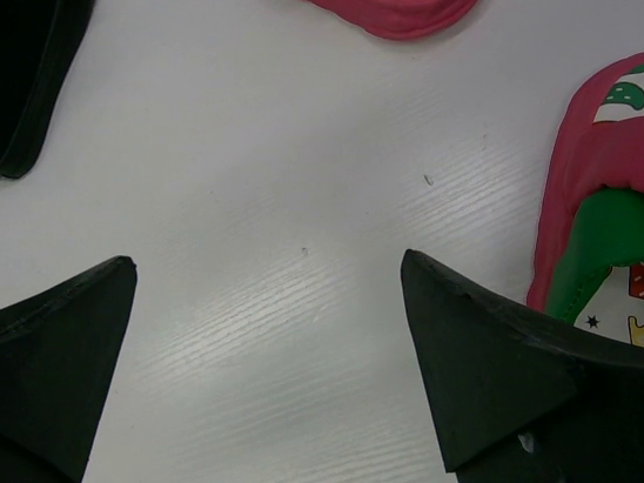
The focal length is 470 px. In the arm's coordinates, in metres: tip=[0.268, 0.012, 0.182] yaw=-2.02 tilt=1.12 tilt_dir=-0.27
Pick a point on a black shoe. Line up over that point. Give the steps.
Black shoe: at (13, 39)
Spot straight below the gripper: (363, 283)
Error right in the image ≈ -0.257 m
Error up in the image ≈ 0.192 m
Image right, in the arm's axes = (cos(yaw), sin(yaw)) = (cos(-2.02), sin(-2.02)) = (-0.434, -0.901)
Image up, in the arm's axes = (-sin(yaw), cos(yaw)) = (0.901, -0.434)
Move = error right × image right + error up × image up = -0.257 × (-0.434, -0.901) + 0.192 × (0.901, -0.434) = (0.285, 0.148) m
Goal = tip + move = (0.268, 0.012) + (0.285, 0.148) = (0.553, 0.160) m
Length of the move = √(0.285² + 0.148²) = 0.321 m
Lined up to begin with (within 0.02 m)? 0.321 ≥ 0.02, so no
